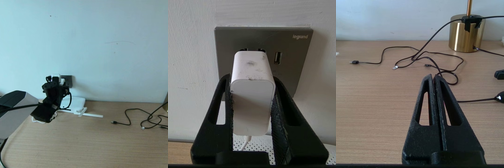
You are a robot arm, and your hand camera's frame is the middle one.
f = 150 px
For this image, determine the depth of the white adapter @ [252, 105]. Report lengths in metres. Approx. 0.111 m
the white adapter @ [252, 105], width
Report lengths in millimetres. Approx. 30 mm
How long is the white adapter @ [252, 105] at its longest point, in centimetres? Approx. 7.2 cm
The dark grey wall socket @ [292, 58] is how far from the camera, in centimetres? Approx. 14.0 cm
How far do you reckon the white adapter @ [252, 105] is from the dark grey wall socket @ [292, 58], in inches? Approx. 2.5 in
